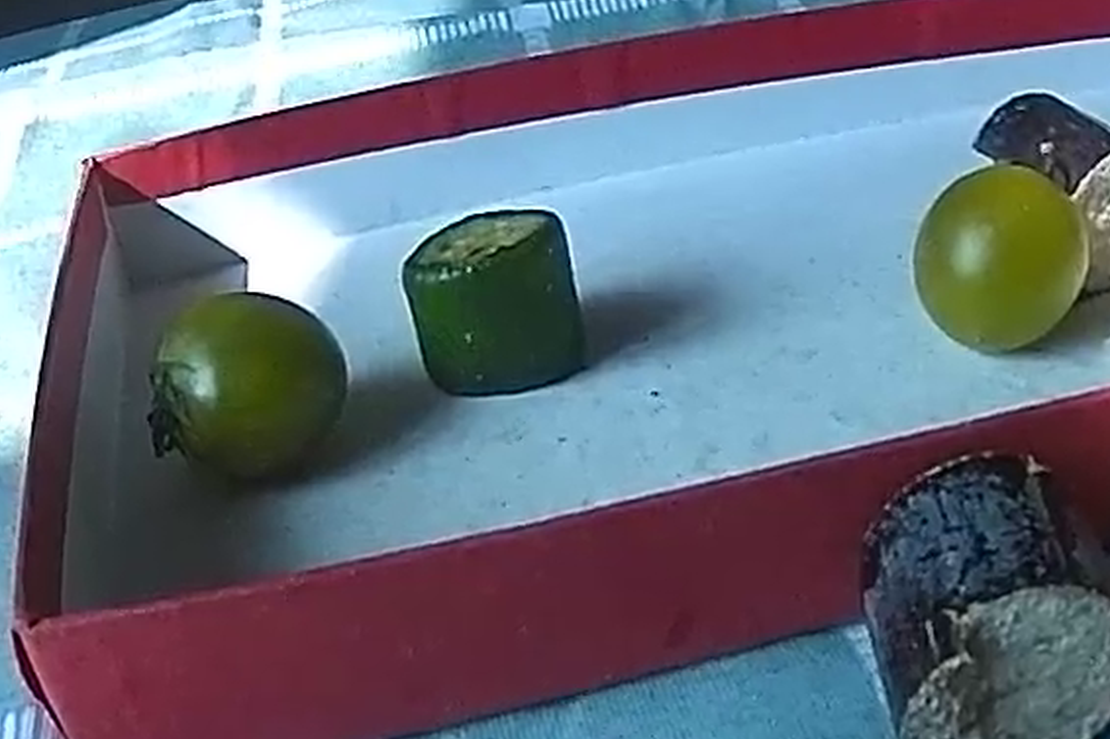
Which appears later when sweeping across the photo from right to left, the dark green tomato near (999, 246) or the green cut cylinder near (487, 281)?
the green cut cylinder
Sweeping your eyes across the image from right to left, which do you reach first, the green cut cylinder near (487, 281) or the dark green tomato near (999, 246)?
the dark green tomato
